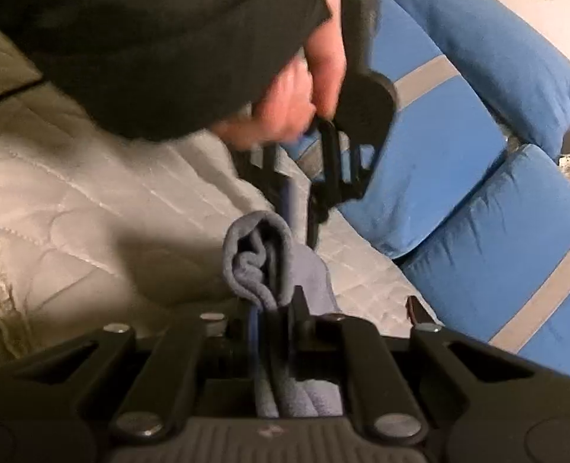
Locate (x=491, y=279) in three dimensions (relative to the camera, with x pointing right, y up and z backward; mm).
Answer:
(297, -74, -581)

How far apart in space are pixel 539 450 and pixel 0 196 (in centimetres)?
20.1

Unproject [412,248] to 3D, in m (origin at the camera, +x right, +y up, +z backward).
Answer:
(0.187, -0.028, -0.631)

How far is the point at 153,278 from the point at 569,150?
856mm

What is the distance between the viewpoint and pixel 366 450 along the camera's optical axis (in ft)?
0.17

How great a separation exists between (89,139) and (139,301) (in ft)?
0.38

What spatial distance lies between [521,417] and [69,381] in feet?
0.24

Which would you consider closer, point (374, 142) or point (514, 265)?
point (374, 142)

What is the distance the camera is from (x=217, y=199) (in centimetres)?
32.7

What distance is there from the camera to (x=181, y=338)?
86mm

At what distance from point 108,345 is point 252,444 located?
0.129 feet

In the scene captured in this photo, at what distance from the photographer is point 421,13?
0.76 meters

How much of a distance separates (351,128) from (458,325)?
1.464 ft

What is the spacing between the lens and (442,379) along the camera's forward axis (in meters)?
0.07

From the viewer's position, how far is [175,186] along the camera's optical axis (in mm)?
287

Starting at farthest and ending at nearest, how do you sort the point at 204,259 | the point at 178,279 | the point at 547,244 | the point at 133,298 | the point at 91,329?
the point at 547,244 > the point at 204,259 > the point at 178,279 > the point at 133,298 > the point at 91,329

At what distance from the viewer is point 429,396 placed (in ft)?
0.24

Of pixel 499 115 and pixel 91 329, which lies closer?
pixel 91 329

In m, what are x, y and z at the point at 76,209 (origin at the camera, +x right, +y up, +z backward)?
(-0.098, 0.009, -0.190)

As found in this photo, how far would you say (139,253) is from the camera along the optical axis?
20.3 cm

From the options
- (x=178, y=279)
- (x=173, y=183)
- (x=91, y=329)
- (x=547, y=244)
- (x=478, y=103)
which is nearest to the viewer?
(x=91, y=329)

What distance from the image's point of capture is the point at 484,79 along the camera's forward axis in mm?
720
